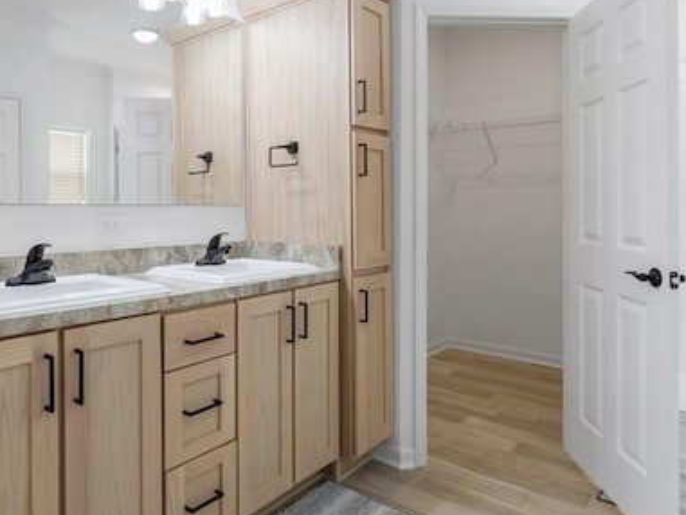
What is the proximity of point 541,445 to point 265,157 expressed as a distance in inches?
75.2

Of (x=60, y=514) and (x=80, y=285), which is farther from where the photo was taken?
(x=80, y=285)

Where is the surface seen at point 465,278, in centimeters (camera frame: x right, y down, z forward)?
(93, 15, 437)

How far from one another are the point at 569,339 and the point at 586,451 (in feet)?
1.53

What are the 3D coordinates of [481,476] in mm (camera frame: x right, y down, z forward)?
(564, 924, 2443)

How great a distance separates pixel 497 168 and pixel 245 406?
3.06 metres

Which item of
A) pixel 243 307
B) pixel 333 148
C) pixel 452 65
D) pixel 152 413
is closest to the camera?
pixel 152 413

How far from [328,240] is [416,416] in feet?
3.05

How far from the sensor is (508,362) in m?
4.11

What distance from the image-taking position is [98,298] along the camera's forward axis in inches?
50.8

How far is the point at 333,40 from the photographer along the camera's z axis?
2094 mm

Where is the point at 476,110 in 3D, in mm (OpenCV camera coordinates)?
(999, -1151, 4183)

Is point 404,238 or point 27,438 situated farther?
point 404,238

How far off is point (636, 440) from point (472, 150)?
2601 mm

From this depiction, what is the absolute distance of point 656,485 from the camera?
1980 millimetres

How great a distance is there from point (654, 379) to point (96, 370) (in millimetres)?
1803

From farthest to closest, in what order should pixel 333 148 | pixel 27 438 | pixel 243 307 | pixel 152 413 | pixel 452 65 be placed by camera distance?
pixel 452 65
pixel 333 148
pixel 243 307
pixel 152 413
pixel 27 438

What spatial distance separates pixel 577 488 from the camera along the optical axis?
94.2 inches

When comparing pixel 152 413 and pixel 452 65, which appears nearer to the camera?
pixel 152 413

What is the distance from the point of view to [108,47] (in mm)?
1865

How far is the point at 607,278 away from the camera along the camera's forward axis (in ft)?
7.39

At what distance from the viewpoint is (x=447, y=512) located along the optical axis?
7.06ft

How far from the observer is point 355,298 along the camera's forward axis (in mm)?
2188
